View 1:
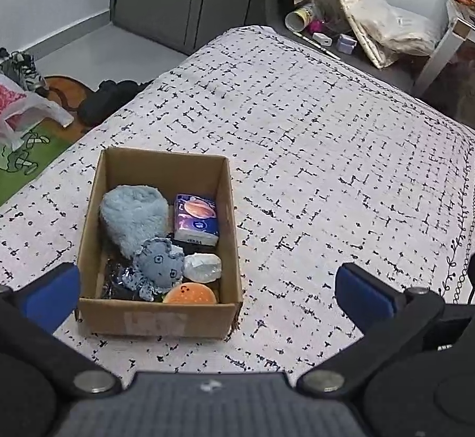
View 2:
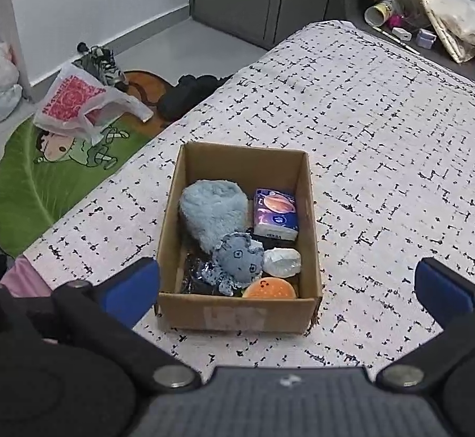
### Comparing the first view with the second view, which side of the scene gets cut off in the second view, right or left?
right

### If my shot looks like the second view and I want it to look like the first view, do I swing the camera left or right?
right

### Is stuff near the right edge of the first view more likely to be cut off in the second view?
yes

